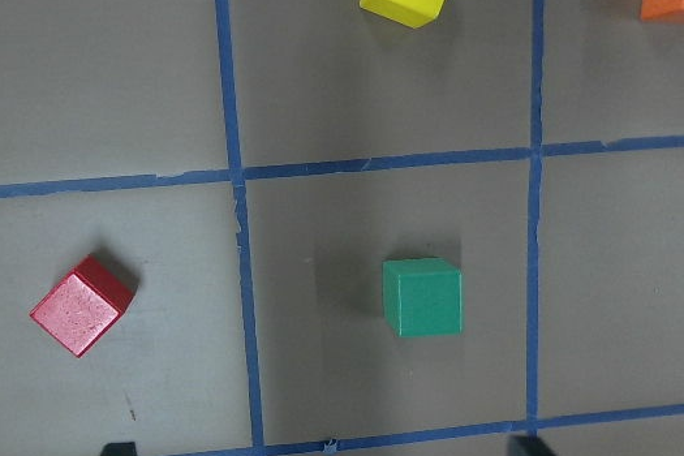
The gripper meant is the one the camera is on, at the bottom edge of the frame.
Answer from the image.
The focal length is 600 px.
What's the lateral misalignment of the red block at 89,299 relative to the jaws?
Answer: Left by 145 mm.
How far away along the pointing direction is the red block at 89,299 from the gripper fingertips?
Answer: 274 mm.
